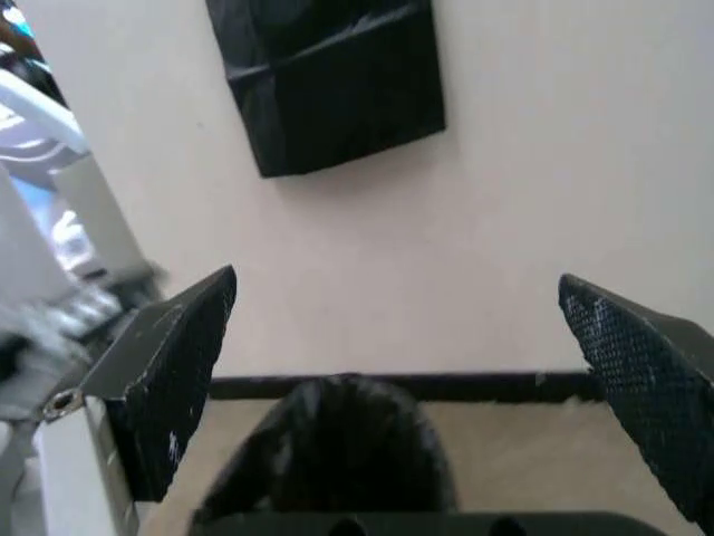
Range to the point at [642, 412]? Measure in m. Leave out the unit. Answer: 0.086
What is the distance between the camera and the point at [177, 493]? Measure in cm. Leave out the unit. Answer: 77.4
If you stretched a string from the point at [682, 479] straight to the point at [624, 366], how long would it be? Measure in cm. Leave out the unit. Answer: 2.2
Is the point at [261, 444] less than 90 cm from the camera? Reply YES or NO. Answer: YES
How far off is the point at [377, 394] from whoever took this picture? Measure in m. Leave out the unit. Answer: 0.395
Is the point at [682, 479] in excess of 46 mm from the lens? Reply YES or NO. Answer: YES
